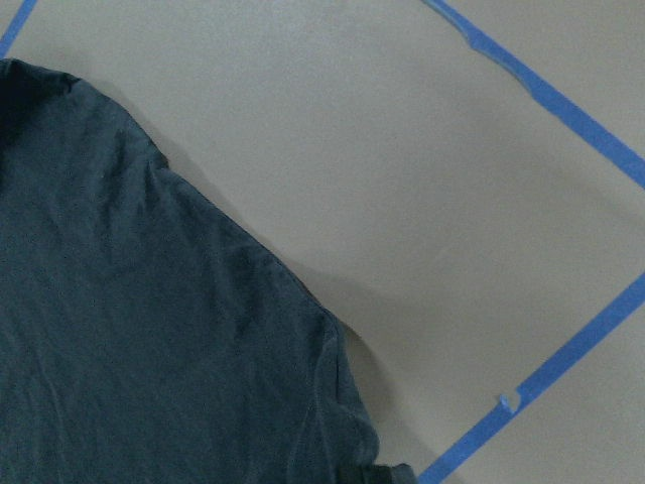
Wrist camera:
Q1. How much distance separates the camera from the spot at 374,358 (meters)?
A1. 0.262 m

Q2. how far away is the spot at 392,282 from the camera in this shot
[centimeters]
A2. 25.8 cm

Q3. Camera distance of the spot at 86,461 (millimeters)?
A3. 309 mm

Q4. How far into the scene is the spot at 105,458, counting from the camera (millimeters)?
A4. 305 mm

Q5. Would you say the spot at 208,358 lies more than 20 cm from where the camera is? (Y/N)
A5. Y

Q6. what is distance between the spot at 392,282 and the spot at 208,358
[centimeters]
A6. 12.2 cm

